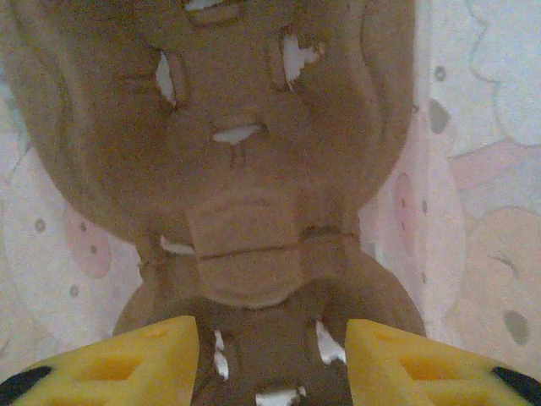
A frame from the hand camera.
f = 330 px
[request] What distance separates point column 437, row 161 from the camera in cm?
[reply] 14.5 centimetres
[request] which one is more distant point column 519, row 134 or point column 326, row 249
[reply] point column 519, row 134
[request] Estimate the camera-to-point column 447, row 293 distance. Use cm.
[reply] 17.2 centimetres
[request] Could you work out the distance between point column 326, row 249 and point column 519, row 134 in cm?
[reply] 10.9 centimetres
